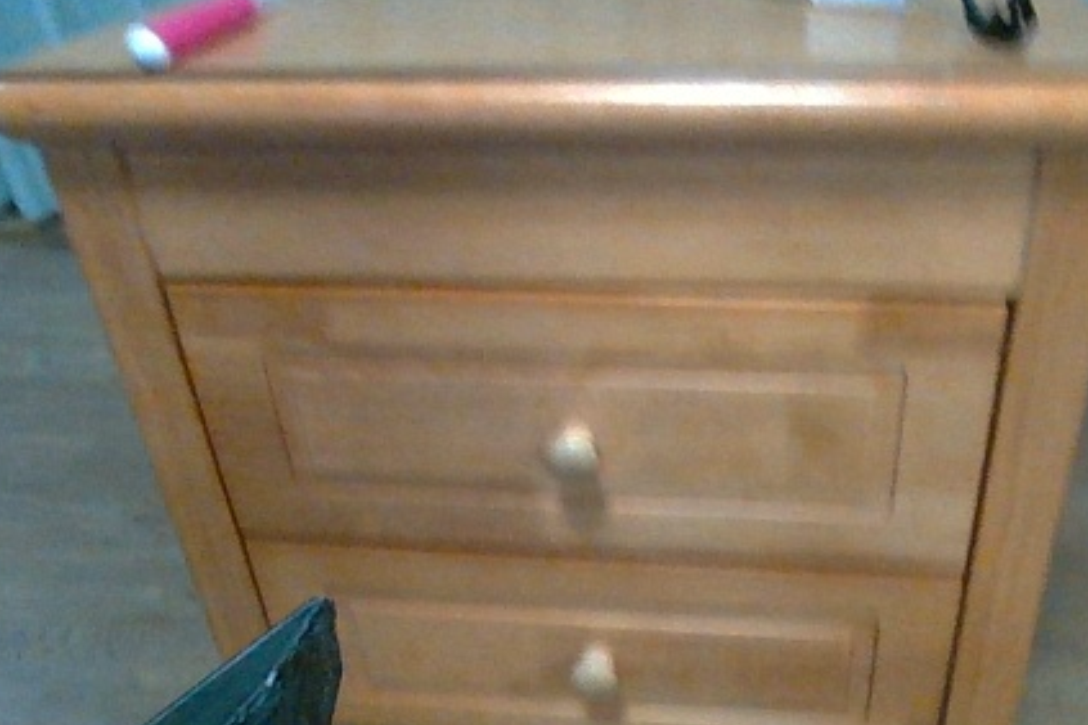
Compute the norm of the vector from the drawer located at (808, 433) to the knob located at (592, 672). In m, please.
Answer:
0.185 meters.
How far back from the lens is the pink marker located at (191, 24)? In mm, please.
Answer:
431 millimeters.
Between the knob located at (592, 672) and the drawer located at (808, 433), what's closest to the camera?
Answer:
The drawer.
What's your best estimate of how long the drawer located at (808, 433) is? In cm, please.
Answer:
36.4 centimeters.
